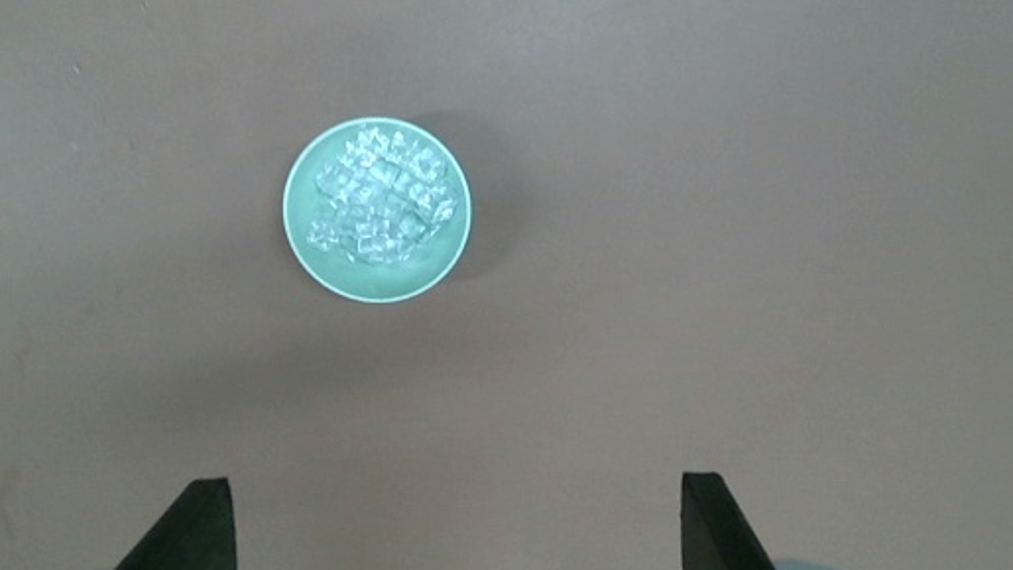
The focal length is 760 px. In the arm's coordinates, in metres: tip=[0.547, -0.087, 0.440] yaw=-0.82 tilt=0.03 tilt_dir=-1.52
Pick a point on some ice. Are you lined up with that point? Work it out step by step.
Ice: pixel (382, 201)
Spot straight below the gripper: (477, 213)
Gap right in the image ≈ -0.071 m
Gap up in the image ≈ 0.014 m
Image right, in the arm's axes = (cos(yaw), sin(yaw)) = (cos(-0.82), sin(-0.82)) = (0.682, -0.731)
Image up, in the arm's axes = (-sin(yaw), cos(yaw)) = (0.731, 0.682)
Move = gap right × image right + gap up × image up = -0.071 × (0.682, -0.731) + 0.014 × (0.731, 0.682) = (-0.038, 0.061) m
New position = tip + move = (0.547, -0.087) + (-0.038, 0.061) = (0.509, -0.026) m
Length of the move = √((-0.038)² + 0.061²) = 0.072 m
Lined up (within 0.02 m)? 0.072 ≥ 0.02, so no
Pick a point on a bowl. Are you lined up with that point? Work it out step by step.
Bowl: pixel (299, 213)
Spot straight below the gripper: (477, 213)
Gap right in the image ≈ -0.129 m
Gap up in the image ≈ 0.007 m
Image right, in the arm's axes = (cos(yaw), sin(yaw)) = (cos(-0.82), sin(-0.82)) = (0.682, -0.731)
Image up, in the arm's axes = (-sin(yaw), cos(yaw)) = (0.731, 0.682)
Move = gap right × image right + gap up × image up = -0.129 × (0.682, -0.731) + 0.007 × (0.731, 0.682) = (-0.083, 0.099) m
New position = tip + move = (0.547, -0.087) + (-0.083, 0.099) = (0.464, 0.012) m
Length of the move = √((-0.083)² + 0.099²) = 0.129 m
Lined up (within 0.02 m)? 0.129 ≥ 0.02, so no
